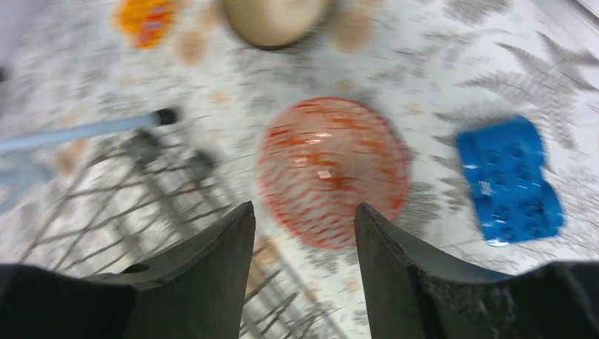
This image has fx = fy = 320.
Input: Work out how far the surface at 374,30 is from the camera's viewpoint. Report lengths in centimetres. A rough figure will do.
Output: Somewhere near 29 centimetres.
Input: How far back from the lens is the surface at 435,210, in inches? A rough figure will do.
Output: 11 inches or so.
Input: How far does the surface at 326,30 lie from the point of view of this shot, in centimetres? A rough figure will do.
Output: Looks like 31 centimetres.
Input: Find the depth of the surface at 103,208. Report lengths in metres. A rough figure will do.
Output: 0.44 metres from the camera.
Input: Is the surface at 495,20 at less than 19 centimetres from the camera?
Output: No.
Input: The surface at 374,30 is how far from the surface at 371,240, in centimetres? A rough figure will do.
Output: Straight line: 24 centimetres.
